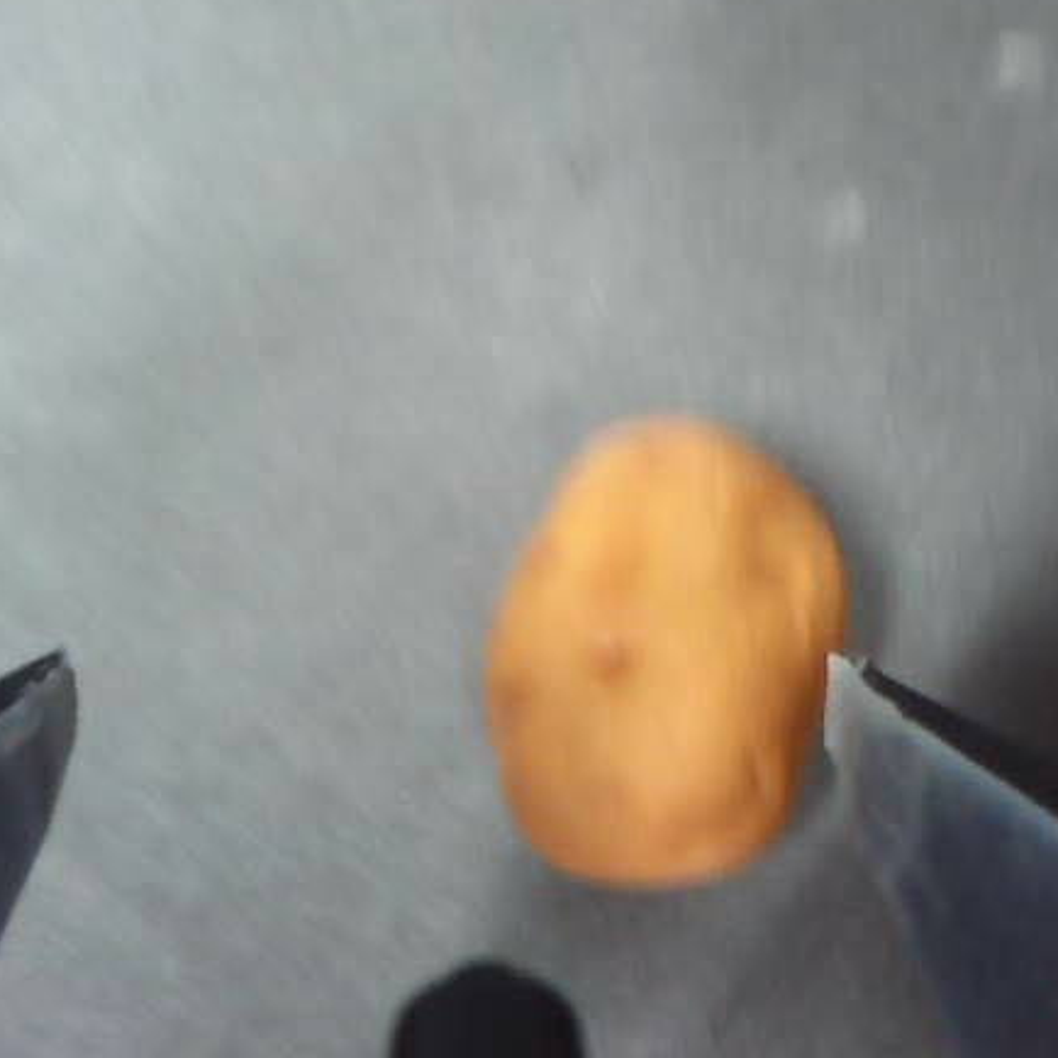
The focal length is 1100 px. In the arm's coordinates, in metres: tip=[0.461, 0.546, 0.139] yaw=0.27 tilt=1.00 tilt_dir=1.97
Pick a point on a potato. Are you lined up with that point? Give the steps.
Potato: at (669, 647)
Going straight down, the gripper lands at: (543, 841)
Error right in the image ≈ 0.025 m
Error up in the image ≈ 0.025 m
Image right, in the arm's axes = (cos(yaw), sin(yaw)) = (cos(0.27), sin(0.27)) = (0.964, 0.267)
Image up, in the arm's axes = (-sin(yaw), cos(yaw)) = (-0.267, 0.964)
Move = error right * image right + error up * image up = 0.025 * (0.964, 0.267) + 0.025 * (-0.267, 0.964) = (0.017, 0.031) m
Target = tip + move = (0.461, 0.546) + (0.017, 0.031) = (0.478, 0.577) m
Distance to move = sqrt(0.017^2 + 0.031^2) = 0.035 m
Lined up (within 0.02 m)? 0.035 >= 0.02, so no
